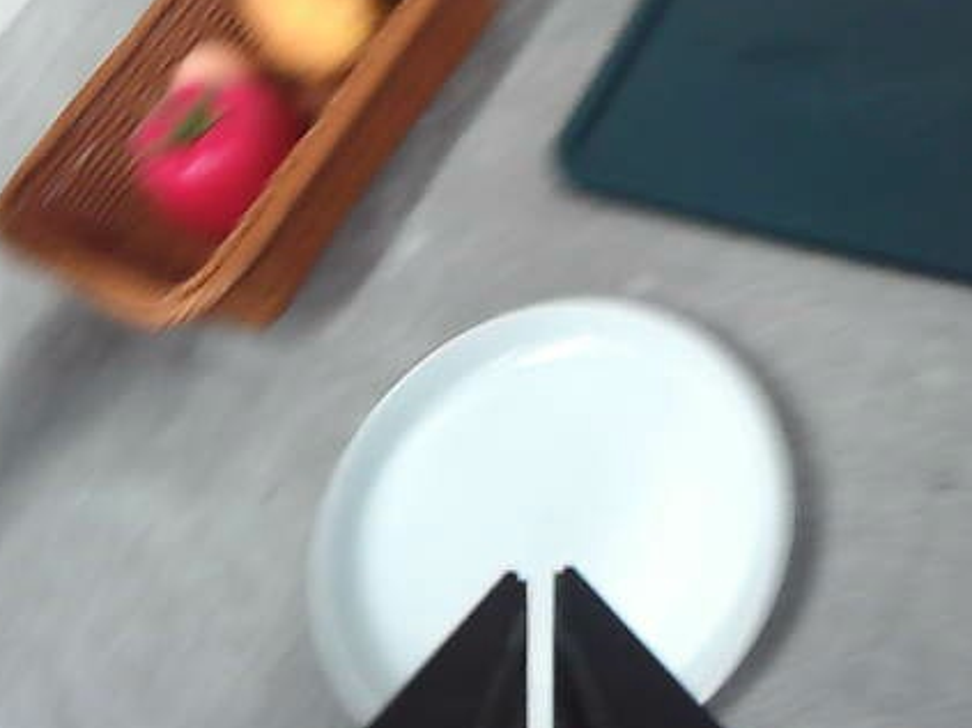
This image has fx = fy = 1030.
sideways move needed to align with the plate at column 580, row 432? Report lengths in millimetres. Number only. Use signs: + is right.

17

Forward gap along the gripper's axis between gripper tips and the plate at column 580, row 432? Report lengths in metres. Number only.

0.264

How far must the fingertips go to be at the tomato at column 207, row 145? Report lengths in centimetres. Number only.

41.0

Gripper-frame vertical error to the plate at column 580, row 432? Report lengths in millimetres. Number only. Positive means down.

104

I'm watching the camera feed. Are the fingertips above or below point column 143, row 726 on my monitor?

above

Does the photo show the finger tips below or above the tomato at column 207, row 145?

below

